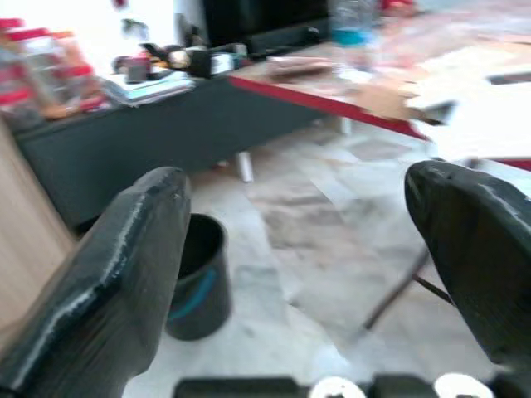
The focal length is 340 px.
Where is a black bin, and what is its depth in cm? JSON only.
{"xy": [202, 303], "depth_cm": 88.9}
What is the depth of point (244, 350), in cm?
92.3
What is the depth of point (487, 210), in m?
0.066
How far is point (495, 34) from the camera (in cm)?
54.0
